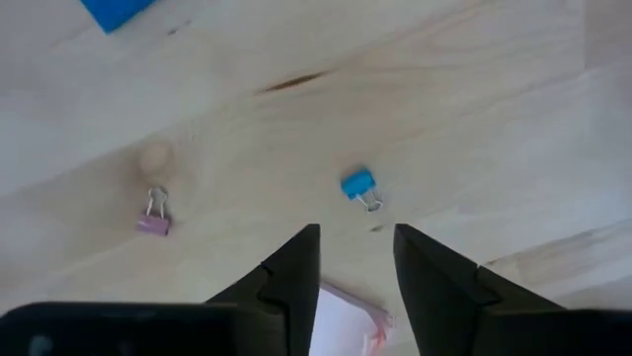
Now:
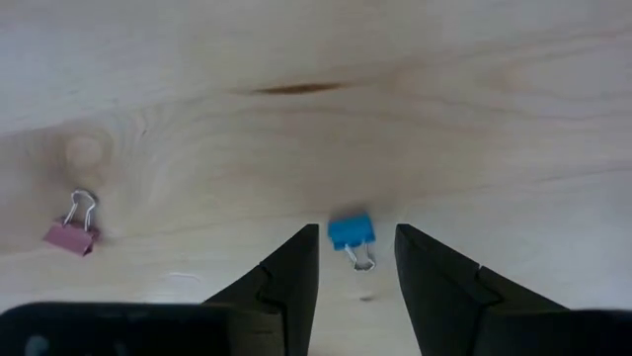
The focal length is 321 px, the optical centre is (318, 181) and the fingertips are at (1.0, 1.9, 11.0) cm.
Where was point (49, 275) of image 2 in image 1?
[141, 258]
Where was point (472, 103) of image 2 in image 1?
[418, 66]
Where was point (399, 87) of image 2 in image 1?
[365, 65]
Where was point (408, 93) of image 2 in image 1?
[373, 68]
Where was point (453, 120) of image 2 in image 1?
[409, 81]
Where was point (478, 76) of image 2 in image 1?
[417, 47]
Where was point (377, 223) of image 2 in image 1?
[376, 173]
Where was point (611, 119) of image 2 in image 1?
[515, 56]
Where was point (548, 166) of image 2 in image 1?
[481, 100]
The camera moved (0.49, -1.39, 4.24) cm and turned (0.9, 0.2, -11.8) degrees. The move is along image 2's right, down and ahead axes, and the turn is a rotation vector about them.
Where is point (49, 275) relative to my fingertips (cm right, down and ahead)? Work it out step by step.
Same point in image 1: (141, 258)
Lens distortion: small
With the camera's turn undone = (141, 258) rotated by (-0.9, -0.2, 11.8) degrees = (126, 225)
Disparity in x = 126 - 49 = 77 px
Pixels from centre = 126 - 318 = -192 px
Depth = (focal length * move right - pixels from centre * move ahead) / disparity = (321 * 0.49 - (-192) * 4.24) / 77 = (157.29 - (-814.08)) / 77 = 971.37 / 77 = 12.6 cm
Right of the camera = (x - centre x) * depth / focal length = (49 - 318) * 12.6 / 321 = -10.6 cm
Down from the camera = (y - centre y) * depth / focal length = (275 - 181) * 12.6 / 321 = 3.7 cm
Offset = (right, down, depth) - fingertips = (-10.6, 3.7, 12.6) - (1.0, 1.9, 11.0) = (-11.6, 1.8, 1.6) cm
Between the fingers? no
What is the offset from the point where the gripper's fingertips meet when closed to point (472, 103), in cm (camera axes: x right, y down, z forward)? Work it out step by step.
Same point in image 1: (418, 66)
Lens distortion: small
With the camera's turn undone = (418, 66) rotated by (-0.9, -0.2, 11.8) degrees = (437, 94)
Disparity in x = 437 - 472 = -35 px
Pixels from centre = 437 - 318 = 119 px
Depth = (focal length * move right - pixels from centre * move ahead) / disparity = (321 * 0.49 - 119 * 4.24) / (-35) = (157.29 - 504.56) / (-35) = -347.27 / (-35) = 9.9 cm
Right of the camera = (x - centre x) * depth / focal length = (472 - 318) * 9.9 / 321 = 4.7 cm
Down from the camera = (y - centre y) * depth / focal length = (103 - 181) * 9.9 / 321 = -2.4 cm
Offset = (right, down, depth) - fingertips = (4.7, -2.4, 9.9) - (1.0, 1.9, 11.0) = (3.7, -4.3, -1.1) cm
Between the fingers? no
